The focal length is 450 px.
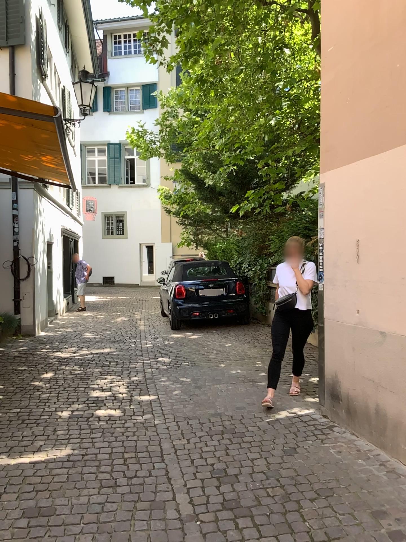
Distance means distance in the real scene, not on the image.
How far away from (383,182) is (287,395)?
7.67 ft

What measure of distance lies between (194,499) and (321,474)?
0.86m

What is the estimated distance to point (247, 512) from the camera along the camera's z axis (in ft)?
8.46

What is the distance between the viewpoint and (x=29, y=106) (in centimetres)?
385

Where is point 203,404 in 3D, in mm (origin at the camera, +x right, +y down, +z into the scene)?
(-8, 1321, 4426)

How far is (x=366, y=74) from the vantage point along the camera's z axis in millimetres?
3396

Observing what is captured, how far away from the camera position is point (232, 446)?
3445mm

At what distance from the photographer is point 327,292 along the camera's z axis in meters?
3.96

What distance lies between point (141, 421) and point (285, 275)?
194cm

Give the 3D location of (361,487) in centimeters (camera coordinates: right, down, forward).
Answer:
(97, 134, 279)

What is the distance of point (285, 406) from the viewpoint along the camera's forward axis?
4270 mm

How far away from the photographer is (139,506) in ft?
8.73

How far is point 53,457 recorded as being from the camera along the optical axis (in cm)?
328

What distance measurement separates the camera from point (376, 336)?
333cm

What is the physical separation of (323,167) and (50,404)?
345 cm

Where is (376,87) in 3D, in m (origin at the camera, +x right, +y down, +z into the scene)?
(1.25, -1.32, 3.28)

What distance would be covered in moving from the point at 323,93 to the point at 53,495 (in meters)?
3.77

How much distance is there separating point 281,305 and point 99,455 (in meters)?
2.16
